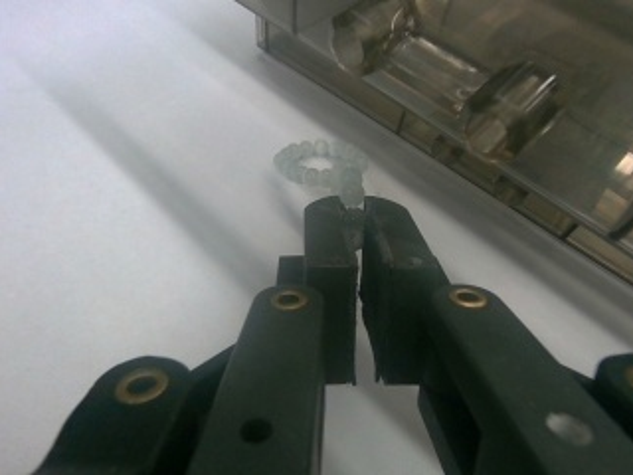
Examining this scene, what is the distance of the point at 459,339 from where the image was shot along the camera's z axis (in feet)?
0.207

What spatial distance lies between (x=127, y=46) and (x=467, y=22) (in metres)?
0.178

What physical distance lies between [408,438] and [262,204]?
0.087 m

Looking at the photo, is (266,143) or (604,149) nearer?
(604,149)

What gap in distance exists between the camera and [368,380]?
116 mm

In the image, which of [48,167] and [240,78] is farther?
[240,78]

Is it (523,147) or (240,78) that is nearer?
(523,147)

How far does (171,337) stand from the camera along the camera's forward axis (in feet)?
0.405

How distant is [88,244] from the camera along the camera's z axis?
0.450 feet

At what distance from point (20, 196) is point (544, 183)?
6.13 inches

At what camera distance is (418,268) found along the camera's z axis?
7.8cm

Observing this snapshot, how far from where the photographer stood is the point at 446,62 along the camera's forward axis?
0.064m

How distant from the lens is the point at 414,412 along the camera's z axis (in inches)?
4.66

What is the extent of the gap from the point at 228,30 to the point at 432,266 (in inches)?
6.96

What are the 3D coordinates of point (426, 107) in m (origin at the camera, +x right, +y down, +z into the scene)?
(0.017, -0.020, 0.067)

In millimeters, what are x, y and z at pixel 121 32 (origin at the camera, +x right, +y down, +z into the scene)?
(-90, -95, 198)

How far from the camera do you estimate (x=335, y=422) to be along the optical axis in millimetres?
115
